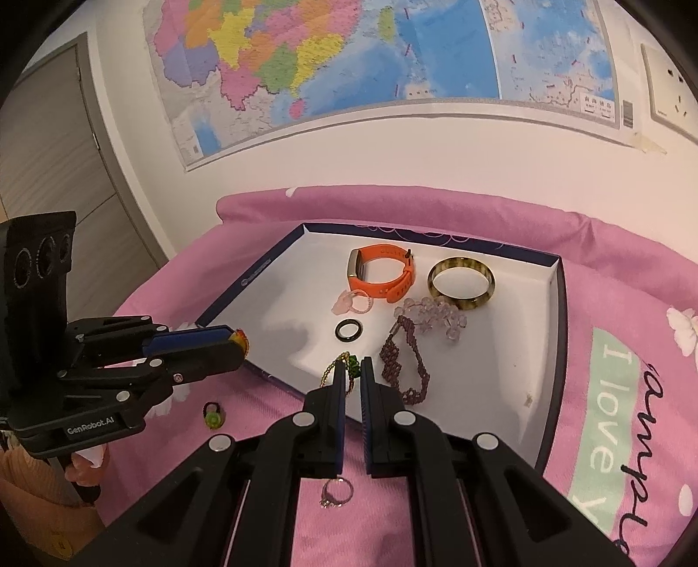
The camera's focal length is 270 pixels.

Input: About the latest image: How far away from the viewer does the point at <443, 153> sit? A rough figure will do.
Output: 261 mm
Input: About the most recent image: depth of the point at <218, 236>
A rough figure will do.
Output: 467 mm
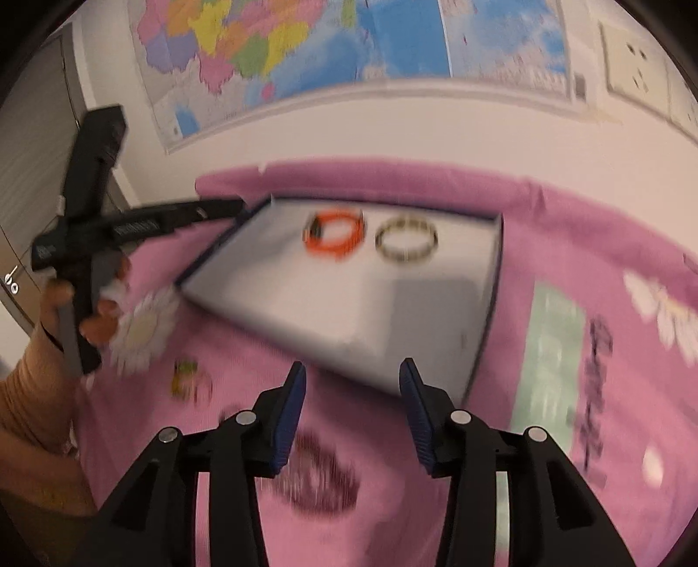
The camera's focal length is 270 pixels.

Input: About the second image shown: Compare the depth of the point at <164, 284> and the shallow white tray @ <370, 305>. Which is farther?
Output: the point at <164, 284>
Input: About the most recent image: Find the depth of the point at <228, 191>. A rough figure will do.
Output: 492 mm
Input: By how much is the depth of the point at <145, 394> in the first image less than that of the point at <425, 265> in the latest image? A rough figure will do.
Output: 141 mm
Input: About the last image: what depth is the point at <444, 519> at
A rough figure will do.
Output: 102 mm
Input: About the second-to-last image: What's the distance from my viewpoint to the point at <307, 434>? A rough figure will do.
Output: 74 mm
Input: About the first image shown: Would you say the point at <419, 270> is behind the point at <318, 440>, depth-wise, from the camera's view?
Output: yes
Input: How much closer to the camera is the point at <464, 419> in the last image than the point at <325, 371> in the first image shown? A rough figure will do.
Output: 125 mm
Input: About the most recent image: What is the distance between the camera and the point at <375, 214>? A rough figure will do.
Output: 278 mm
